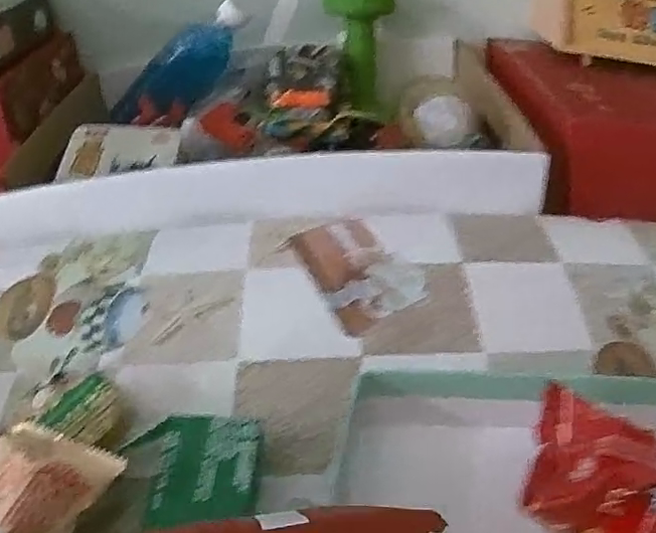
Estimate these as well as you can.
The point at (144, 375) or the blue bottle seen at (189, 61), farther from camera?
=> the blue bottle seen at (189, 61)
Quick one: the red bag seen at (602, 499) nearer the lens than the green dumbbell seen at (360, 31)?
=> yep
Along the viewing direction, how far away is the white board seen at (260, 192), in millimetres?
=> 409 mm
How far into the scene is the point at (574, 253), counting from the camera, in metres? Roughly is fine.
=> 0.36 m
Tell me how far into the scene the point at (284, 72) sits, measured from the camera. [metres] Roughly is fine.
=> 0.59 m
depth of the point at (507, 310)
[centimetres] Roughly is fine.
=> 32 cm
